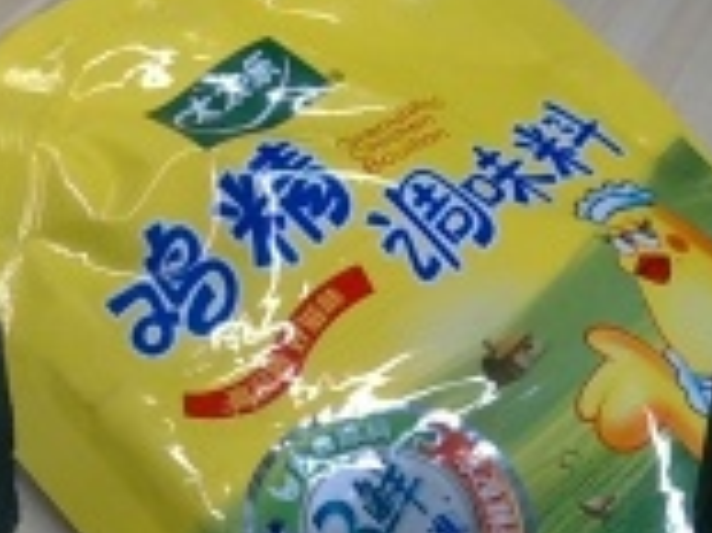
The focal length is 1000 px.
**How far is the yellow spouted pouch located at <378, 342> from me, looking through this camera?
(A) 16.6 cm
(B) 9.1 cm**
A

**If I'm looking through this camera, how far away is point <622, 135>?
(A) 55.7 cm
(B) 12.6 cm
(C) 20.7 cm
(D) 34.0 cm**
C

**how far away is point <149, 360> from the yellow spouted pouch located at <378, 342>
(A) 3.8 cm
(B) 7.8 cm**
A

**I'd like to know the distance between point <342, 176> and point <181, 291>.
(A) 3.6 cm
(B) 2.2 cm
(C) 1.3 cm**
A

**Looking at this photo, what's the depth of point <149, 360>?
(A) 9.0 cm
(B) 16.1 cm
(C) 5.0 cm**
B

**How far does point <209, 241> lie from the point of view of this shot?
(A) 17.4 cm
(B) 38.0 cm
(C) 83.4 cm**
A

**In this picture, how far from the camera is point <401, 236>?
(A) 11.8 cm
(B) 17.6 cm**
B

